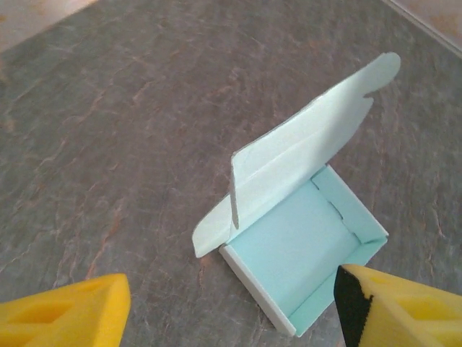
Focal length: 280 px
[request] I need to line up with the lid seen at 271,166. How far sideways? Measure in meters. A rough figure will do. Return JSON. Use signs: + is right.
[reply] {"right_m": 0.03}
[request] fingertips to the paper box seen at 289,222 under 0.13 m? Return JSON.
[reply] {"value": false}
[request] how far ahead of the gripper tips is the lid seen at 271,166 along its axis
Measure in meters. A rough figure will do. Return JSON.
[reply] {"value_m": 0.11}
